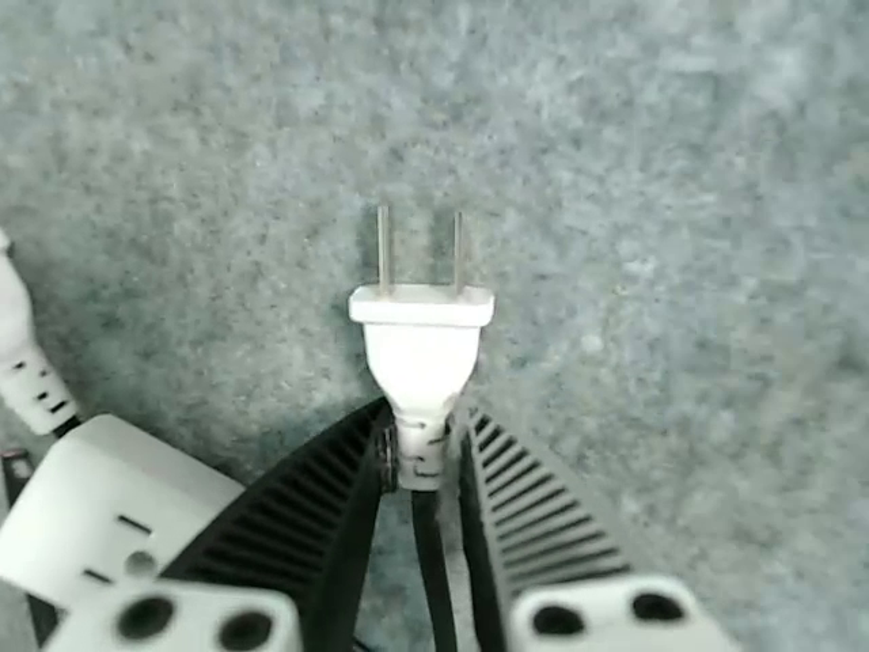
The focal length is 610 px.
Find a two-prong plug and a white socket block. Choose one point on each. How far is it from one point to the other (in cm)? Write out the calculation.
Two-prong plug: pixel (417, 340), depth ≈ 11.5 cm
White socket block: pixel (82, 524), depth ≈ 11.9 cm
Gap in the image plane ≈ 7.4 cm
Depth gap = 11.9 − 11.5 = 0.4 cm
Distance = √(gap in the image plane² + depth gap²) = √(7.4² + 0.4²) = 7.4 cm
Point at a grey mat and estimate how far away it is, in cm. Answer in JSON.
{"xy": [652, 163], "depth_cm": 11.4}
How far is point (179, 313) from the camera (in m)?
0.14
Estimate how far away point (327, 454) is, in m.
0.11
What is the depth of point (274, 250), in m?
0.13
